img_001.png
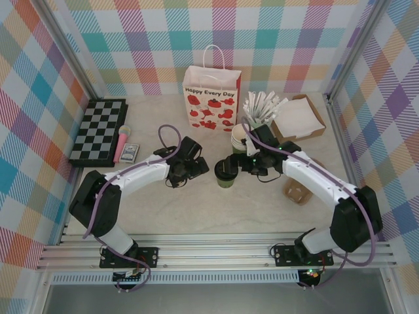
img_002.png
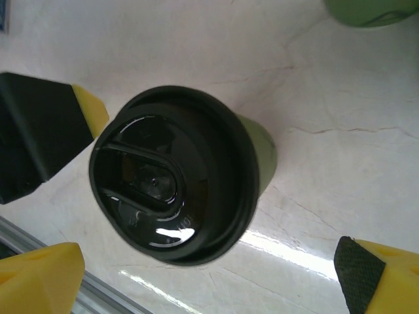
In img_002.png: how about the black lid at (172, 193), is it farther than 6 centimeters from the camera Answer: Yep
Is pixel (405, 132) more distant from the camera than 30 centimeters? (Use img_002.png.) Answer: Nope
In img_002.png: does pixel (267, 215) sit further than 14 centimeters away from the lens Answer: Yep
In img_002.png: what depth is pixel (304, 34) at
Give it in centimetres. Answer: 18.9
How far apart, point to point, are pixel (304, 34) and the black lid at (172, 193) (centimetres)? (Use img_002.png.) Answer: 15.8
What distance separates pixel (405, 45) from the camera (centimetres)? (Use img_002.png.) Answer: 16.3
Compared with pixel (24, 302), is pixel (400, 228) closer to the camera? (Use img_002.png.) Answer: Nope
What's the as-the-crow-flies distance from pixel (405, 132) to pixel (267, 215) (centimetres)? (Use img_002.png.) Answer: 11.5
